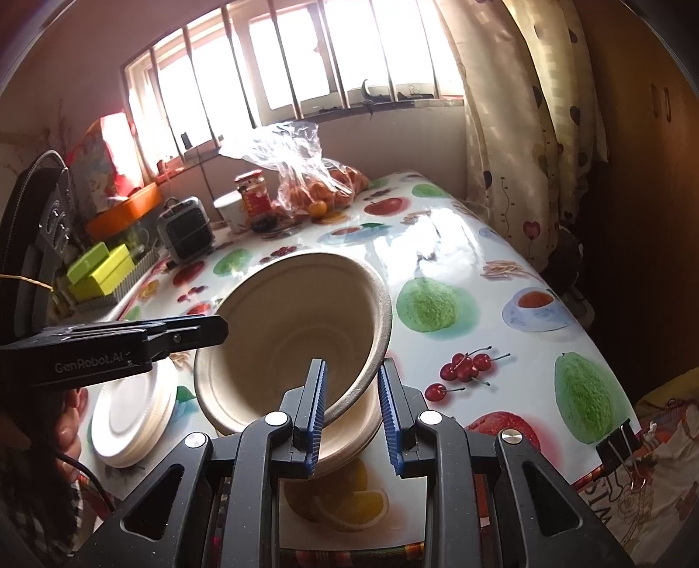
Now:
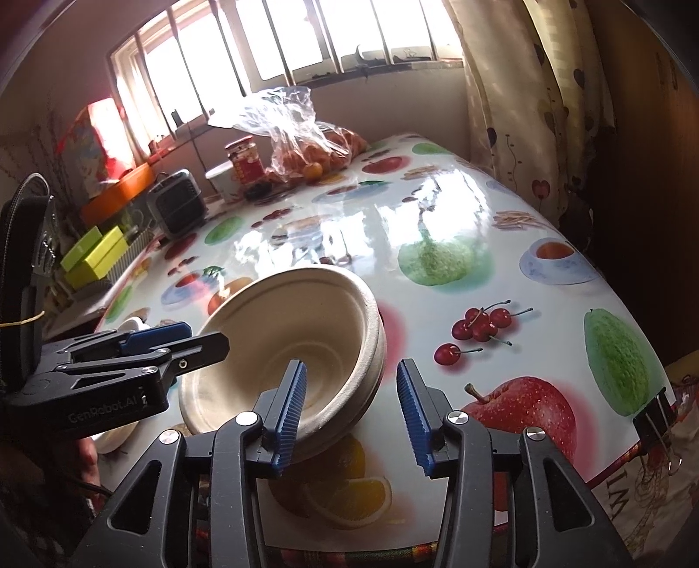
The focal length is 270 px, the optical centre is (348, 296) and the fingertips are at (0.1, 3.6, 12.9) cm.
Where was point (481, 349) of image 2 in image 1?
[464, 389]
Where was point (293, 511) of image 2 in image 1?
[306, 517]
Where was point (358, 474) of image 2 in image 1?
[361, 488]
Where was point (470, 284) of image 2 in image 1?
[458, 331]
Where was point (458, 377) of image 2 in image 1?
[443, 412]
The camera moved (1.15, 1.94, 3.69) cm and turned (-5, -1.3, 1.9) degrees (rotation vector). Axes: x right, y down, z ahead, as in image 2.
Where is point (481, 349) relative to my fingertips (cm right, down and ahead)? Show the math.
Match in image 1: (464, 389)
Lens distortion: too large to triangulate
Estimated depth ≈ 16.8 cm
Right of the camera ≈ 9.2 cm
Down from the camera ≈ 3.7 cm
Offset = (right, down, depth) - fingertips = (9.2, 3.7, 16.8) - (0.1, 3.6, 12.9) = (9.1, 0.1, 3.9) cm
Between the fingers? no
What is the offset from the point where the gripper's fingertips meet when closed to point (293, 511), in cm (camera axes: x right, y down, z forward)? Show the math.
Match in image 1: (306, 517)
Lens distortion: too large to triangulate
Estimated depth ≈ 11.9 cm
Right of the camera ≈ -3.3 cm
Down from the camera ≈ 12.7 cm
Offset = (right, down, depth) - fingertips = (-3.3, 12.7, 11.9) - (0.1, 3.6, 12.9) = (-3.4, 9.1, -1.0) cm
Between the fingers? no
